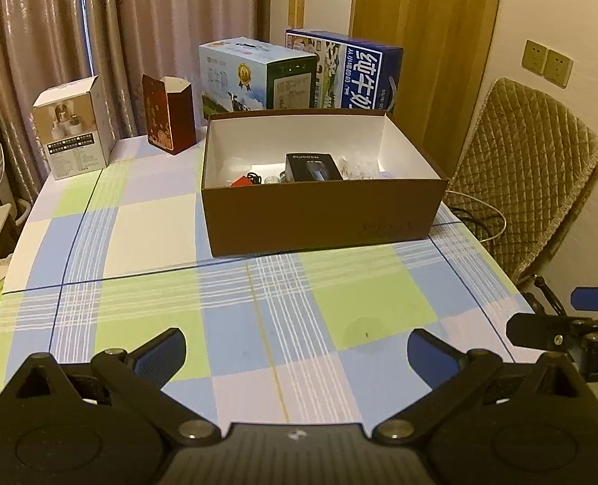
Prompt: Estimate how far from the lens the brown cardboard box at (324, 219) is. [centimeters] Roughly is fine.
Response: 46 centimeters

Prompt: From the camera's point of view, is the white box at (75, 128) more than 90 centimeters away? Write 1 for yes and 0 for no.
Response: 0

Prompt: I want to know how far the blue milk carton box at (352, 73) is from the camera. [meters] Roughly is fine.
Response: 0.67 meters

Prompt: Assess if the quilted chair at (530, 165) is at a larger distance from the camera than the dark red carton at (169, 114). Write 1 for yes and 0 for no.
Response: 1

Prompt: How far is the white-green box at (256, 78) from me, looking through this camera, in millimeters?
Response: 591 millimeters

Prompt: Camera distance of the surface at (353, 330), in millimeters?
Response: 405 millimeters

